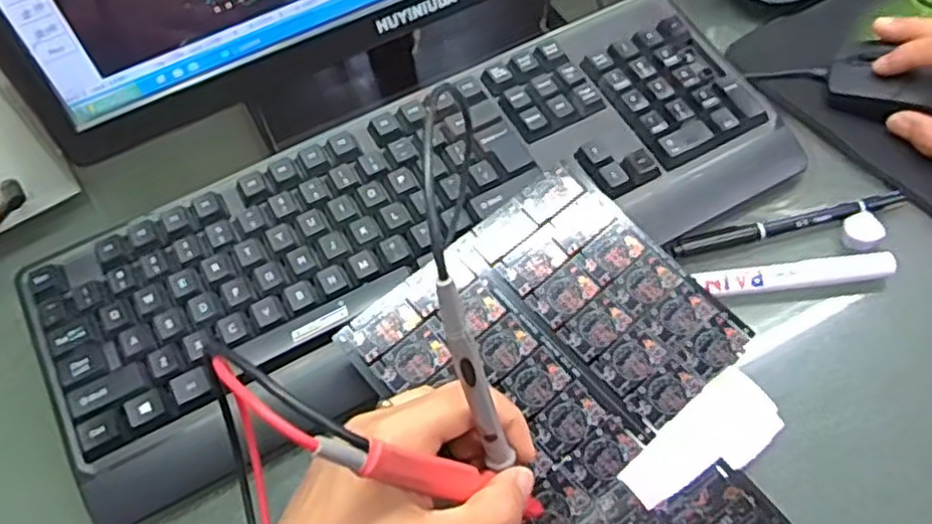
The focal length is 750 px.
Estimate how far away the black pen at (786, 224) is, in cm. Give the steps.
Opposite edges: (668, 249), (906, 198)
True span across the line of sight ≈ 14.2 cm
Span in the image = √((906 − 668)² + (249 − 198)²) = 243 px
Distance = focal length × true span ÷ span in the image = 750 × 14.2 ÷ 243 = 43.8 cm
